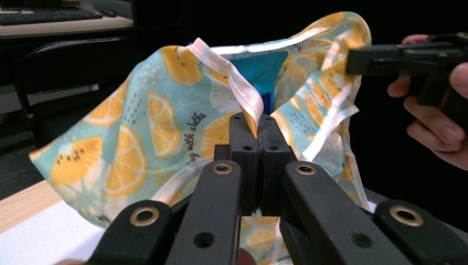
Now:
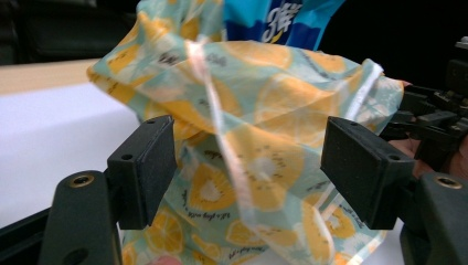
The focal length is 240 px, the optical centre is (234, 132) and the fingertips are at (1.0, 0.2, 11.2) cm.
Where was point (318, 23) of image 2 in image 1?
[265, 89]
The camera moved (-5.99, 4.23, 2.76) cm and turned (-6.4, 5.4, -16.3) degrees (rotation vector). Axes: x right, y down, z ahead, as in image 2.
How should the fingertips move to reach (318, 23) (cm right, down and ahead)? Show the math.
Same point in image 1: (265, 89)
Lens distortion: small
With the camera's turn undone = (265, 89) rotated by (6.4, -5.4, 16.3) degrees = (258, 69)
Parallax in x = 258 − 318 = -60 px
Pixels from centre = 258 − 234 = 24 px
Depth = (focal length × move right − pixels from centre × move ahead) ÷ parallax = (240 × (-5.99) − 24 × 2.76) ÷ (-60) = (-1437.6 − 66.24) ÷ (-60) = -1503.84 ÷ (-60) = 25.1 cm
Right of the camera = (x − centre x) × depth ÷ focal length = (318 − 234) × 25.1 ÷ 240 = 8.8 cm
Down from the camera = (y − centre y) × depth ÷ focal length = (23 − 132) × 25.1 ÷ 240 = -11.4 cm
From the fingertips = (right, down, depth) − fingertips = (8.8, -11.4, 25.1) − (1.0, 0.2, 11.2) = (7.8, -11.6, 13.9) cm
Between the fingers? no
